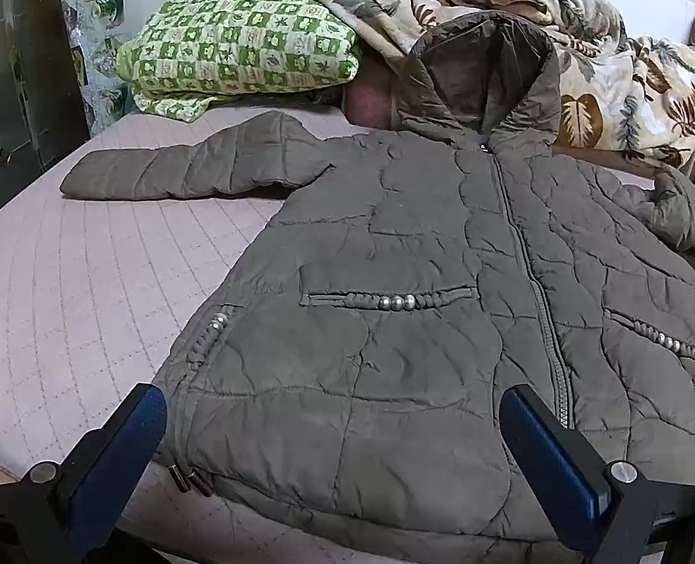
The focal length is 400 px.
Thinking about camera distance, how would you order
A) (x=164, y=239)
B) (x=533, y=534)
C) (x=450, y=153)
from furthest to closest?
1. (x=450, y=153)
2. (x=164, y=239)
3. (x=533, y=534)

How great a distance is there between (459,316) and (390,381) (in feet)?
0.281

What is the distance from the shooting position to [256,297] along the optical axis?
0.978 ft

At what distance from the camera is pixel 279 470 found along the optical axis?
0.626 ft

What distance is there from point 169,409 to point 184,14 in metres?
0.806

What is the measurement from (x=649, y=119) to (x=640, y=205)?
35.4 cm

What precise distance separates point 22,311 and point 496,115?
75.0 centimetres

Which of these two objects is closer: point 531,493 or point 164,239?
point 531,493

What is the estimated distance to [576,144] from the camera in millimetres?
654

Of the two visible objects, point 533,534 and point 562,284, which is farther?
point 562,284

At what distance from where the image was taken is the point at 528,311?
290mm

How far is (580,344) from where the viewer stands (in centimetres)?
26.4

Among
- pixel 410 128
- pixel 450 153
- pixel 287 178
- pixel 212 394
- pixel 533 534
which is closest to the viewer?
pixel 533 534

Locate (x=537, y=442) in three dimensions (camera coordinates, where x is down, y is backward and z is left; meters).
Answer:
(0.040, -0.084, -0.047)

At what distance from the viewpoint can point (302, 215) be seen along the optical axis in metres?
0.387

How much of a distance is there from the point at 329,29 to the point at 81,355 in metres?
0.631

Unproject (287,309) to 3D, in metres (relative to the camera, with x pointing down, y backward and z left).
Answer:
(0.020, -0.287, 0.044)

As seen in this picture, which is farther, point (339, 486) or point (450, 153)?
point (450, 153)

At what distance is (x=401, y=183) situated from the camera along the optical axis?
458 millimetres

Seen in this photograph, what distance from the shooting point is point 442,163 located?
1.721 ft

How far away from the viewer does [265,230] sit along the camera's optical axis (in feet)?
1.208

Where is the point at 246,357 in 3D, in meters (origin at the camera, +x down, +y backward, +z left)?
(0.048, -0.245, 0.064)
